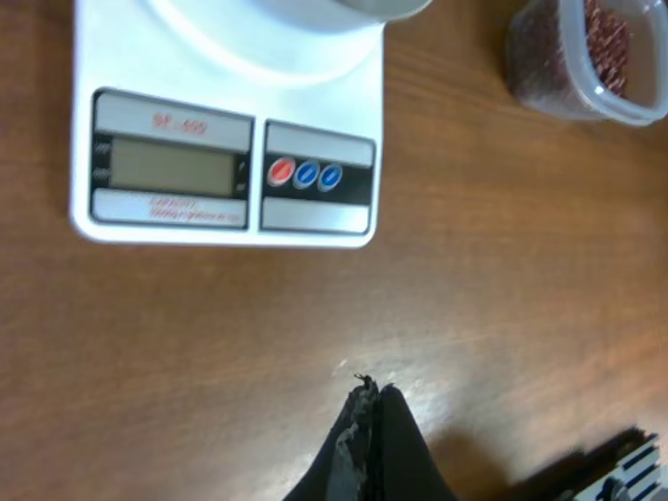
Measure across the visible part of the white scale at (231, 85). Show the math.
Real size ≈ 15.4 cm
Edge pixels: (72, 118), (382, 124)
Size in pixels = √((382 − 72)² + (124 − 118)²) = 310 px
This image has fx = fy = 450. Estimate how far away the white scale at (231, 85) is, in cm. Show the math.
Distance from the camera = focal length × real size ÷ size in pixels = 450 × 15.4 ÷ 310 = 22.4 cm
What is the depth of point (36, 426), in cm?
18.5
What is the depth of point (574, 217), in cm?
43.2
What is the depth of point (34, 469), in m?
0.185
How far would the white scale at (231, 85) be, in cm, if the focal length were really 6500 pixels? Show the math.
Distance from the camera = focal length × real size ÷ size in pixels = 6500 × 15.4 ÷ 310 = 322.9 cm
